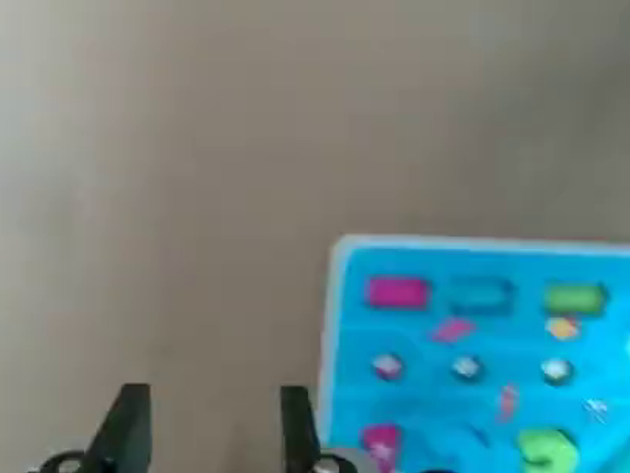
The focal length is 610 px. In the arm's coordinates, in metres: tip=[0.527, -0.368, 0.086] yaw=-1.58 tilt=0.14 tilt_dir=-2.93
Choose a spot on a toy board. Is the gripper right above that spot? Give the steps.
Toy board: at (559, 374)
Where the gripper would land: (224, 288)
Error right in the picture ≈ 0.138 m
Error up in the picture ≈ -0.039 m
Picture right, in the arm's axes = (cos(yaw), sin(yaw)) = (cos(-1.58), sin(-1.58)) = (-0.009, -1.000)
Picture up, in the arm's axes = (-sin(yaw), cos(yaw)) = (1.000, -0.009)
Move = error right × picture right + error up × picture up = 0.138 × (-0.009, -1.000) + (-0.039) × (1.000, -0.009) = (-0.040, -0.138) m
New position = tip + move = (0.527, -0.368) + (-0.040, -0.138) = (0.487, -0.506) m
Distance to move = √((-0.040)² + (-0.138)²) = 0.144 m
Lined up (within 0.02 m)? 0.144 ≥ 0.02, so no
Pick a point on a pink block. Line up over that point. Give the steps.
Pink block: at (403, 293)
Where the gripper would land: (224, 288)
Error right in the picture ≈ 0.071 m
Error up in the picture ≈ -0.001 m
Picture right, in the arm's axes = (cos(yaw), sin(yaw)) = (cos(-1.58), sin(-1.58)) = (-0.009, -1.000)
Picture up, in the arm's axes = (-sin(yaw), cos(yaw)) = (1.000, -0.009)
Move = error right × picture right + error up × picture up = 0.071 × (-0.009, -1.000) + (-0.001) × (1.000, -0.009) = (-0.002, -0.071) m
New position = tip + move = (0.527, -0.368) + (-0.002, -0.071) = (0.525, -0.439) m
Distance to move = √((-0.002)² + (-0.071)²) = 0.071 m
Lined up before the move (within 0.02 m)? 0.071 ≥ 0.02, so no
